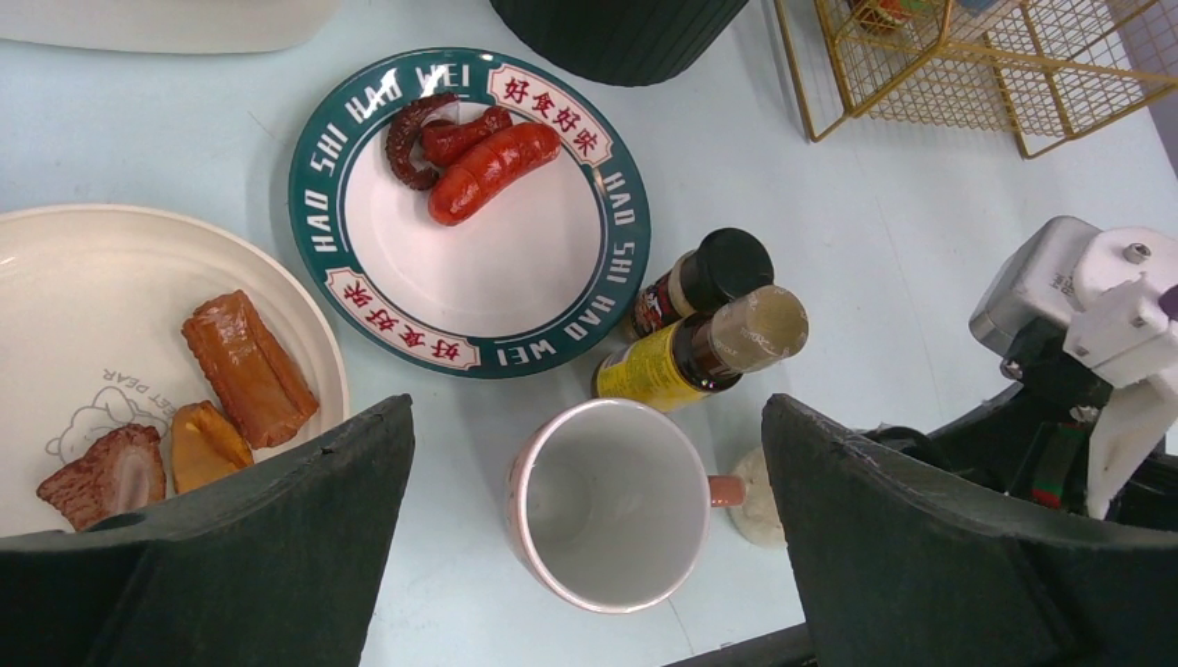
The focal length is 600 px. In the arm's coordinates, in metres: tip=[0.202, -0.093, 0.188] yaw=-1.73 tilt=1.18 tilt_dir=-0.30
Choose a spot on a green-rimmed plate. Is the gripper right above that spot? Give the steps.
Green-rimmed plate: pixel (484, 298)
Going straight down, the gripper lands at: (478, 463)
Gap right in the image ≈ -0.002 m
Gap up in the image ≈ 0.090 m
Image right, in the arm's axes = (cos(yaw), sin(yaw)) = (cos(-1.73), sin(-1.73)) = (-0.159, -0.987)
Image up, in the arm's axes = (-sin(yaw), cos(yaw)) = (0.987, -0.159)
Move = gap right × image right + gap up × image up = -0.002 × (-0.159, -0.987) + 0.090 × (0.987, -0.159) = (0.089, -0.012) m
Target = tip + move = (0.202, -0.093) + (0.089, -0.012) = (0.291, -0.105) m
Length of the move = √(0.089² + (-0.012)²) = 0.090 m
Lined up (within 0.02 m)? 0.090 ≥ 0.02, so no
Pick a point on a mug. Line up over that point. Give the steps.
Mug: pixel (616, 493)
Going straight down, the gripper lands at: (478, 463)
Gap right in the image ≈ 0.064 m
Gap up in the image ≈ -0.017 m
Image right, in the arm's axes = (cos(yaw), sin(yaw)) = (cos(-1.73), sin(-1.73)) = (-0.159, -0.987)
Image up, in the arm's axes = (-sin(yaw), cos(yaw)) = (0.987, -0.159)
Move = gap right × image right + gap up × image up = 0.064 × (-0.159, -0.987) + (-0.017) × (0.987, -0.159) = (-0.027, -0.060) m
Target = tip + move = (0.202, -0.093) + (-0.027, -0.060) = (0.175, -0.153) m
Length of the move = √((-0.027)² + (-0.060)²) = 0.066 m
Lined up to begin with (within 0.02 m)? 0.066 ≥ 0.02, so no
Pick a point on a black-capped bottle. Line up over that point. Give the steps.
Black-capped bottle: pixel (725, 267)
Going straight down, the gripper lands at: (478, 463)
Gap right in the image ≈ 0.094 m
Gap up in the image ≈ 0.083 m
Image right, in the arm's axes = (cos(yaw), sin(yaw)) = (cos(-1.73), sin(-1.73)) = (-0.159, -0.987)
Image up, in the arm's axes = (-sin(yaw), cos(yaw)) = (0.987, -0.159)
Move = gap right × image right + gap up × image up = 0.094 × (-0.159, -0.987) + 0.083 × (0.987, -0.159) = (0.067, -0.106) m
Target = tip + move = (0.202, -0.093) + (0.067, -0.106) = (0.269, -0.199) m
Length of the move = √(0.067² + (-0.106)²) = 0.125 m
Lined up to begin with (within 0.02 m)? 0.125 ≥ 0.02, so no
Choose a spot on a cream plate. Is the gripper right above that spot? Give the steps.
Cream plate: pixel (111, 270)
Going straight down, the gripper lands at: (478, 463)
Gap right in the image ≈ -0.176 m
Gap up in the image ≈ 0.082 m
Image right, in the arm's axes = (cos(yaw), sin(yaw)) = (cos(-1.73), sin(-1.73)) = (-0.159, -0.987)
Image up, in the arm's axes = (-sin(yaw), cos(yaw)) = (0.987, -0.159)
Move = gap right × image right + gap up × image up = -0.176 × (-0.159, -0.987) + 0.082 × (0.987, -0.159) = (0.109, 0.161) m
Target = tip + move = (0.202, -0.093) + (0.109, 0.161) = (0.311, 0.068) m
Length of the move = √(0.109² + 0.161²) = 0.194 m
Lined up (within 0.02 m)? 0.194 ≥ 0.02, so no
